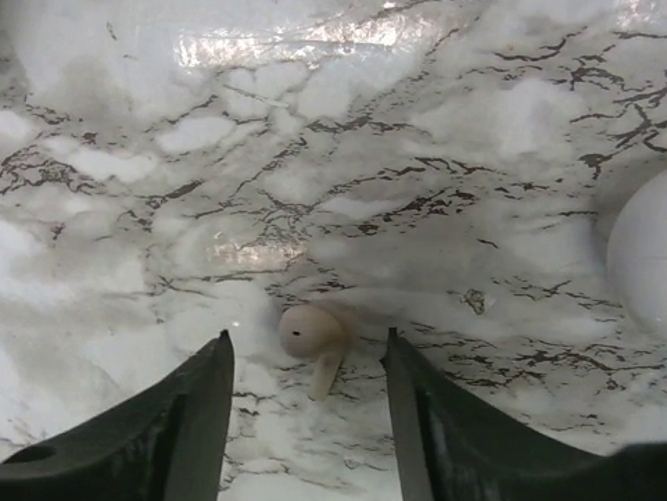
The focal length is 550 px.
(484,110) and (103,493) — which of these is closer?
(103,493)

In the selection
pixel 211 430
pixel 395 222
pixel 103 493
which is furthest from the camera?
pixel 395 222

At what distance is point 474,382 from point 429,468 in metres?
0.064

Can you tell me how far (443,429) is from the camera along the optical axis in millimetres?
84

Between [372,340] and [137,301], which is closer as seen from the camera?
[372,340]

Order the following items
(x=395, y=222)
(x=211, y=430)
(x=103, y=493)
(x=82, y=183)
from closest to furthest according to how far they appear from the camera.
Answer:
(x=103, y=493), (x=211, y=430), (x=395, y=222), (x=82, y=183)

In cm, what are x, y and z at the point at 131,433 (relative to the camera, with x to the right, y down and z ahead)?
(-3.2, 2.8, 8.3)

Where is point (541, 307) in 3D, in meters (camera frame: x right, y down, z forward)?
(0.052, 0.014, 0.134)

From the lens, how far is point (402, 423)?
12.1 cm

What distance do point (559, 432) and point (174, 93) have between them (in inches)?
5.41

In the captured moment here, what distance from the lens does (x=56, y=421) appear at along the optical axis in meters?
0.210

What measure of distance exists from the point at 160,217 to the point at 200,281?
0.022 metres

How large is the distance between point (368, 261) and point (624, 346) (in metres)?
0.066

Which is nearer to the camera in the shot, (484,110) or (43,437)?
(484,110)

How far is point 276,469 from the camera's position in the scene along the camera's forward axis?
7.13 inches

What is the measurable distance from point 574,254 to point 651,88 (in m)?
0.038

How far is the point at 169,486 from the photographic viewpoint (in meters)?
0.088

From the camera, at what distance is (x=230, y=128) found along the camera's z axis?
0.145 m

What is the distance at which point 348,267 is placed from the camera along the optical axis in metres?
0.147

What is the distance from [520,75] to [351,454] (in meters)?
0.119

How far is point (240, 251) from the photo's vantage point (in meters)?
0.156

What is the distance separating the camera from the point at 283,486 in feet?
0.599

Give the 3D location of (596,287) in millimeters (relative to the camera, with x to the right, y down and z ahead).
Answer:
(62, 9, 128)
